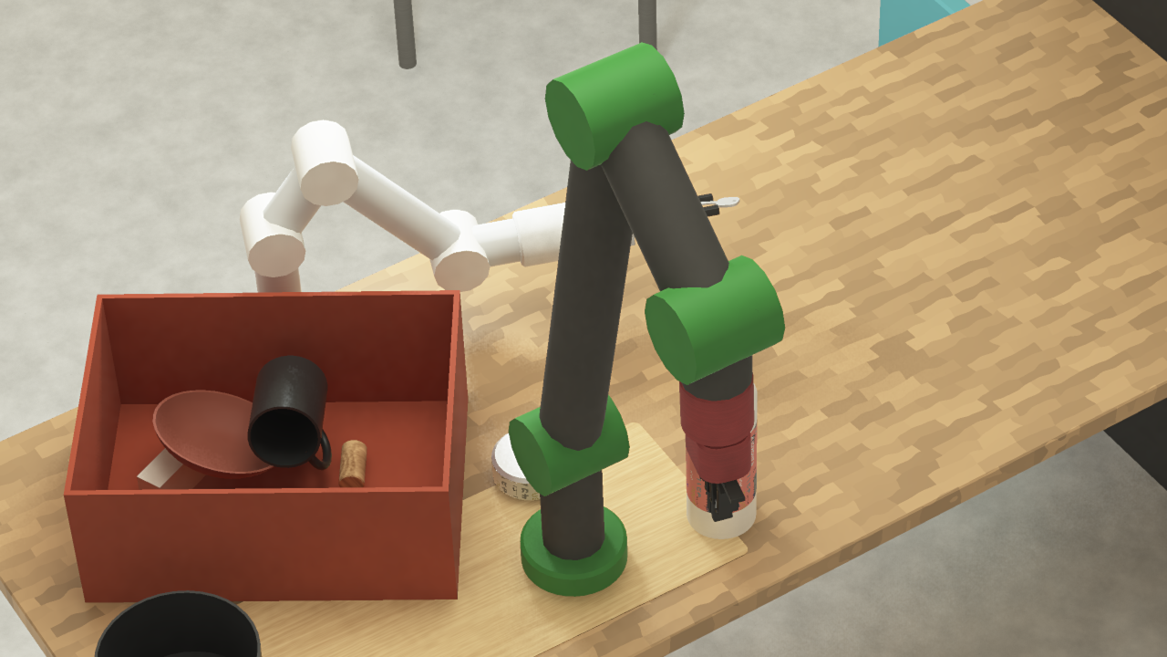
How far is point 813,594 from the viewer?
453.9 cm

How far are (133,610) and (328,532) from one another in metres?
0.218

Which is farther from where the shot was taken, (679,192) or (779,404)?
(779,404)

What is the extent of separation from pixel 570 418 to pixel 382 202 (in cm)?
42.7

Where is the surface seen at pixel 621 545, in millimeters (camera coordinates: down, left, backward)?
(232, -40, -3630)

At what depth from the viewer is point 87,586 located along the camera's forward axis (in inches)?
142.58

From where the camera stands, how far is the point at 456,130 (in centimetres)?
523.3

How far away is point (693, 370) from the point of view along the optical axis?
9.971 ft

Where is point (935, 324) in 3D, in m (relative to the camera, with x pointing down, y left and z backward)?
(-0.005, -0.406, -3.907)

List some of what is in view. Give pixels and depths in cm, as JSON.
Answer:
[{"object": "cylinder", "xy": [353, 464], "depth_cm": 373.1}]

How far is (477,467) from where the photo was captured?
3.767 m

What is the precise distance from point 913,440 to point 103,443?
2.941 ft

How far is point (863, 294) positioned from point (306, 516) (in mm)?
774

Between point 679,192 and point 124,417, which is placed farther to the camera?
point 124,417

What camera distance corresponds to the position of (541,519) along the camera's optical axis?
3660mm

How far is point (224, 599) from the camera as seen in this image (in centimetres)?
351.2

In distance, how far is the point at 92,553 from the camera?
3.585 m

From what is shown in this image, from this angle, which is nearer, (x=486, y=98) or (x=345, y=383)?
(x=345, y=383)
